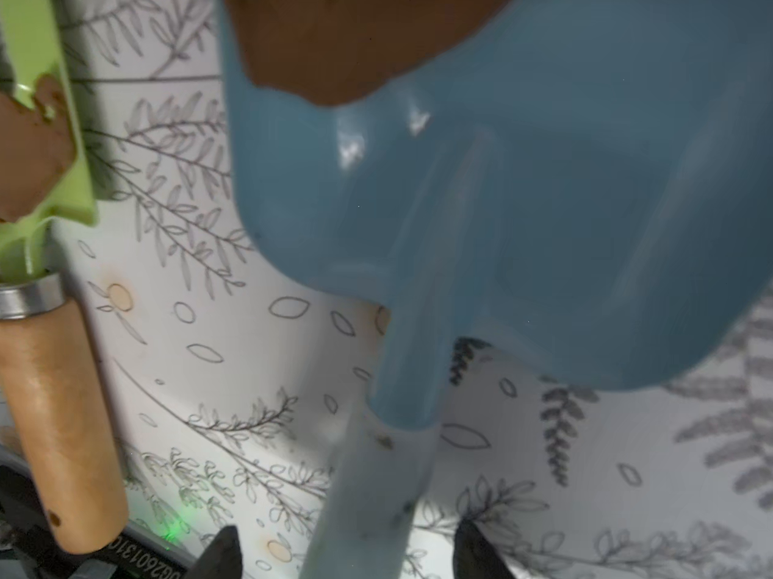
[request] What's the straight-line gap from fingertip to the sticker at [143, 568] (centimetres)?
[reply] 12.1 centimetres.
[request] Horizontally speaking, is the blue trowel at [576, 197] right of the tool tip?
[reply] Yes.
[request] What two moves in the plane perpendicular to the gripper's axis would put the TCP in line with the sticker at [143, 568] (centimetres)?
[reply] Left 8.4 centimetres / down 7.5 centimetres.
